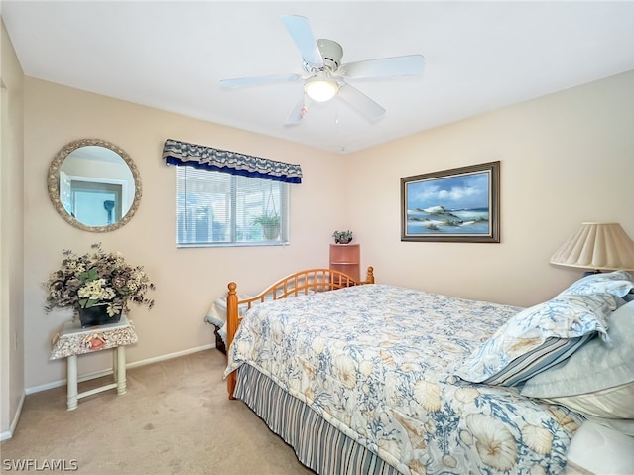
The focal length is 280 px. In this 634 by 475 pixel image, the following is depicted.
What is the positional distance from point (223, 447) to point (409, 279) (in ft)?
8.86

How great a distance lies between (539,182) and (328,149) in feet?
8.65

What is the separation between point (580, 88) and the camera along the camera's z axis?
94.2 inches

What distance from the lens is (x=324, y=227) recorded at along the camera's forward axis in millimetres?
4316

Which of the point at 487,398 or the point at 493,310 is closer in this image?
the point at 487,398

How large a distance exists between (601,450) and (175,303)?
3.20m

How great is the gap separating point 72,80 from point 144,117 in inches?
22.2

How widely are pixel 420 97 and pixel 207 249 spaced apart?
2.70 m

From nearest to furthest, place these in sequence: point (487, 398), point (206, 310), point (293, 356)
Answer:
point (487, 398) → point (293, 356) → point (206, 310)

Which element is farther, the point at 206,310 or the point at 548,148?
the point at 206,310

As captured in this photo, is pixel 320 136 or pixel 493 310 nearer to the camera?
pixel 493 310

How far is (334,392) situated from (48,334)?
2.52m

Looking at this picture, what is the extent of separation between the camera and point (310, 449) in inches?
61.5

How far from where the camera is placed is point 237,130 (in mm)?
3451

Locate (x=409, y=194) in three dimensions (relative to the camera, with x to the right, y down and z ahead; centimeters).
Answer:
(117, -54, 362)

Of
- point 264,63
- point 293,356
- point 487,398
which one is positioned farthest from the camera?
point 264,63

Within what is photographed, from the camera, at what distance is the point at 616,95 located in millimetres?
2241

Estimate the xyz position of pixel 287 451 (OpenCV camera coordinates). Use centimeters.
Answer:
(-18, 130, 173)

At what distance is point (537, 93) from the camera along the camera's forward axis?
255cm

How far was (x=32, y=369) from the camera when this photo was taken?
233cm

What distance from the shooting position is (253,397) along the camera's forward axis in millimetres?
2050

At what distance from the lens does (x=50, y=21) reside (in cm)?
174

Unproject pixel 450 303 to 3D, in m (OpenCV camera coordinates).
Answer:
(1.14, 0.56, 2.42)
